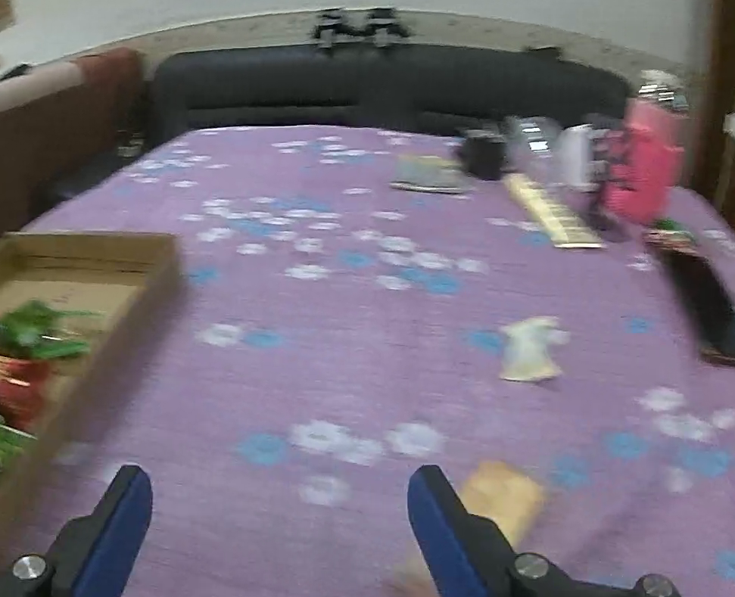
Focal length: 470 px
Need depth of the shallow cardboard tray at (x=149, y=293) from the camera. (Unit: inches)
It's roughly 11.7 in from the lens.
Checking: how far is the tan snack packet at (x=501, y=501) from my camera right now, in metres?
0.197 m, roughly.
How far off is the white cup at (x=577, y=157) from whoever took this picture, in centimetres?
Roughly 52.8 cm from the viewpoint.
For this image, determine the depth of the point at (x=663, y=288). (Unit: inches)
The camera is 14.8 in from the point at (x=663, y=288).
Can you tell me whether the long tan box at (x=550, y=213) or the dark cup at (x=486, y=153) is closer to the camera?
the long tan box
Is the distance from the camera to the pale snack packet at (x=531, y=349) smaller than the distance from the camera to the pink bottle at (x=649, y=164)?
Yes
